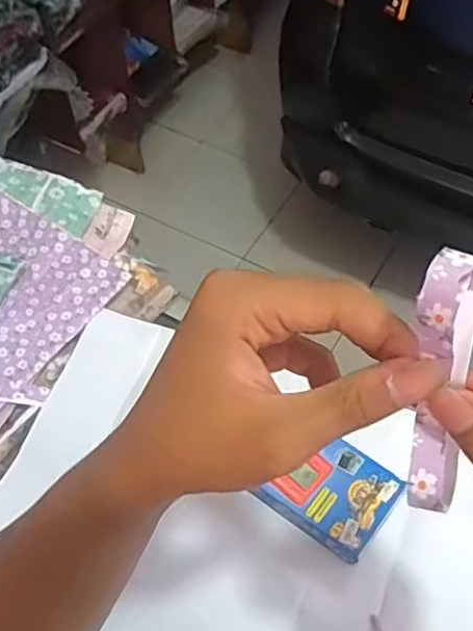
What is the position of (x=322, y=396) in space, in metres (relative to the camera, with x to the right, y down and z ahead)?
(0.032, 0.030, 0.233)

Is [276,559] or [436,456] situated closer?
[436,456]

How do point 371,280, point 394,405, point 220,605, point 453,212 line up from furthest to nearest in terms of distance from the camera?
point 371,280 > point 453,212 > point 220,605 > point 394,405

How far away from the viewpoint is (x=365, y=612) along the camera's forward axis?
1.511 ft

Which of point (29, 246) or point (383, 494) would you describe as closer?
point (383, 494)

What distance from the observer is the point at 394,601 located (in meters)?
0.47

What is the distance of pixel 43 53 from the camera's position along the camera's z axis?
5.041ft

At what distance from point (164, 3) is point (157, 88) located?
221 mm

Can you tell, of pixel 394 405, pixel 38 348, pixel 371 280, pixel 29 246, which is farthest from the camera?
pixel 371 280

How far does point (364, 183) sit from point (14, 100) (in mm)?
827

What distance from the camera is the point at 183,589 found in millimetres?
474

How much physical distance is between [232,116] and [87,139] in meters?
0.69

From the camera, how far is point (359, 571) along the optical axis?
48.1 cm

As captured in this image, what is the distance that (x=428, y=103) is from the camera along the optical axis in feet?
6.05

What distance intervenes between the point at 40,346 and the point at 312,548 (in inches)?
11.79

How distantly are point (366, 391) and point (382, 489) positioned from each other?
0.29 metres

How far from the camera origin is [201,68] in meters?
2.50

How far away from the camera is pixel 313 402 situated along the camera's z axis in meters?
0.23

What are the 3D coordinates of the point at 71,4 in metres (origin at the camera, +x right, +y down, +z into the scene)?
(-0.396, -0.735, 1.649)

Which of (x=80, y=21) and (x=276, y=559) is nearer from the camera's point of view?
(x=276, y=559)

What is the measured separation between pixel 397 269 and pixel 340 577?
148.4cm

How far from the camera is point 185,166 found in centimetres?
221.3

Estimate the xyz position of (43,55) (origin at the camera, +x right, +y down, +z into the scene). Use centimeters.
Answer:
(-43.6, -57.7, 153.5)
